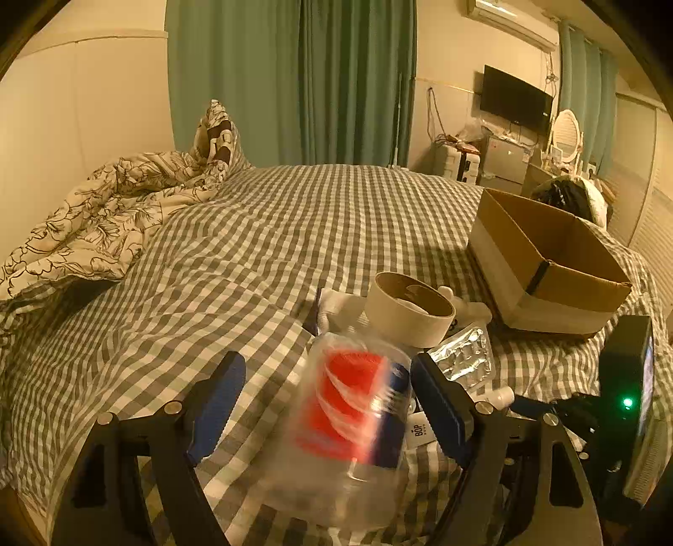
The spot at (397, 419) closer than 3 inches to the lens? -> no
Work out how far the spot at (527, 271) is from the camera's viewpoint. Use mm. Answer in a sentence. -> The camera sees the spot at (527, 271) at a depth of 199 millimeters.
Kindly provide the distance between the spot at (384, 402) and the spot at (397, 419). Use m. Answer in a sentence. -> The spot at (397, 419) lies at a distance from the spot at (384, 402) of about 0.011 meters.
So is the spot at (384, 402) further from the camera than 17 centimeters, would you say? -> no
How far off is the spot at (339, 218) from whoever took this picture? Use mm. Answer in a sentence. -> The spot at (339, 218) is at a depth of 422 millimeters.
